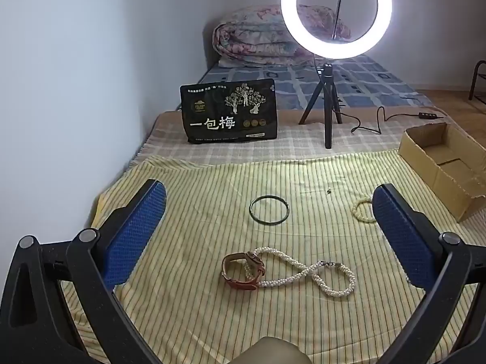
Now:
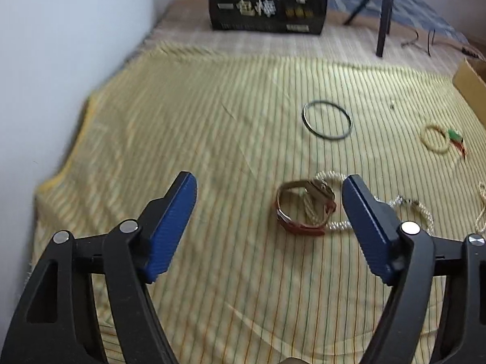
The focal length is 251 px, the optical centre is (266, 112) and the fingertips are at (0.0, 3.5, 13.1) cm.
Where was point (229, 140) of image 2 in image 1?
[195, 228]
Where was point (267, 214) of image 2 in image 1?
[218, 276]
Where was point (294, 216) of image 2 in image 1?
[237, 277]
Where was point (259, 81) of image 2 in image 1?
[220, 184]
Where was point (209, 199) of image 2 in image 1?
[180, 266]
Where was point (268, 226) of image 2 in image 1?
[218, 284]
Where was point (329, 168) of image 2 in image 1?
[266, 245]
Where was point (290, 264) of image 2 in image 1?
[232, 307]
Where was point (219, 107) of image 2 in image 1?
[189, 205]
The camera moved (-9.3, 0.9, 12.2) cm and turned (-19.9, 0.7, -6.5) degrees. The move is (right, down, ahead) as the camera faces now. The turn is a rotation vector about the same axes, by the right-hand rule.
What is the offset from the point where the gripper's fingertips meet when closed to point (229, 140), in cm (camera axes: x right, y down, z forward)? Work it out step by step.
In image 1: (195, 228)
Lens distortion: too large to triangulate
Depth by eye ≈ 29.0 cm
Right of the camera = (x − centre x) × depth ÷ focal length = (229 − 266) × 29.0 ÷ 251 = -4.3 cm
Down from the camera = (y − centre y) × depth ÷ focal length = (140 − 112) × 29.0 ÷ 251 = 3.2 cm
From the fingertips = (right, down, depth) − fingertips = (-4.3, 3.2, 29.0) − (0.0, 3.5, 13.1) = (-4.3, -0.3, 15.9) cm
Between the fingers? no
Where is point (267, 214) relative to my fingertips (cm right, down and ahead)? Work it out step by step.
In image 1: (218, 276)
Lens distortion: too large to triangulate
Depth by eye ≈ 23.1 cm
Right of the camera ≈ 0.0 cm
Down from the camera ≈ 10.0 cm
From the fingertips = (right, down, depth) − fingertips = (0.0, 10.0, 23.1) − (0.0, 3.5, 13.1) = (0.0, 6.5, 10.0) cm
Between the fingers? no
